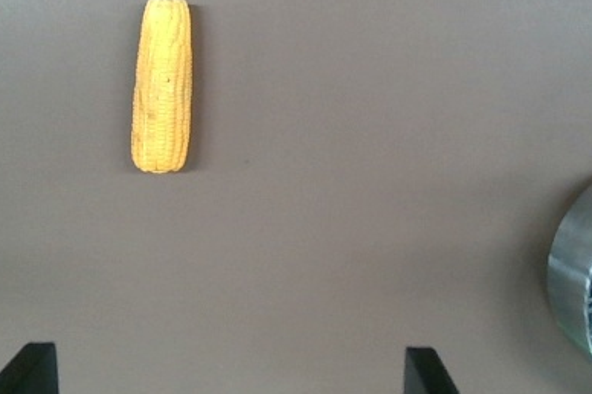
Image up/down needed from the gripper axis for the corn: Up.
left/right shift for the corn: 0.08 m left.
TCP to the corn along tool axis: 0.36 m.
